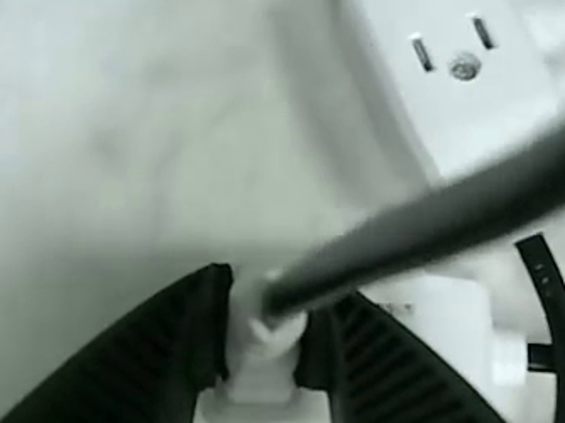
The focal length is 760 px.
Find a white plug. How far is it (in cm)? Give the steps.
Position in the image: (455, 83)
Endpoints: (365, 98), (522, 26)
Size in pixels = √((522 - 365)² + (98 - 26)²) = 173 px
Physical size ≈ 3.3 cm
Depth = focal length · physical size / size in pixels = 760 · 3.3 / 173 = 14.5 cm
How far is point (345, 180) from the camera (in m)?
0.139
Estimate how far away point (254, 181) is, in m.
0.138
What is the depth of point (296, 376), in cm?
12.4
